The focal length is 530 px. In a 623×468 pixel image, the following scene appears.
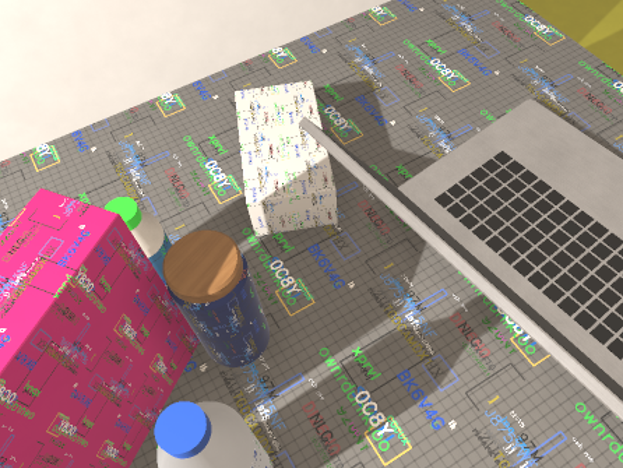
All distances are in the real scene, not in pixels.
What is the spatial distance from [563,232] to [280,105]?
0.342 meters

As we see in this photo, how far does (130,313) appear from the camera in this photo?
0.397m

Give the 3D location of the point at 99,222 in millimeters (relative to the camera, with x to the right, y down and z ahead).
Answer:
(-136, -7, 349)

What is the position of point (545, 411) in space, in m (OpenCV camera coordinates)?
(0.211, 0.160, 0.462)

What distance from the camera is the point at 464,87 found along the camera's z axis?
0.703 metres

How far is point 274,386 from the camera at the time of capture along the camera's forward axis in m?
0.494

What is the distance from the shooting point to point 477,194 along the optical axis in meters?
0.587

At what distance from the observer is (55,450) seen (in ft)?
1.175

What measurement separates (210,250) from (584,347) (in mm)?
353

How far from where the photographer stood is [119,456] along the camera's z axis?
1.446 ft

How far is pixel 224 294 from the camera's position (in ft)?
1.299

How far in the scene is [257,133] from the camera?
1.954 feet

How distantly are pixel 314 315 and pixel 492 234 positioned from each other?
20.8 cm

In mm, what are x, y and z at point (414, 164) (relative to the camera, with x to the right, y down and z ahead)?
(123, -83, 635)

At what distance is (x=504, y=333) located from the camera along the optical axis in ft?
1.661

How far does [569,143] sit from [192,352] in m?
0.488
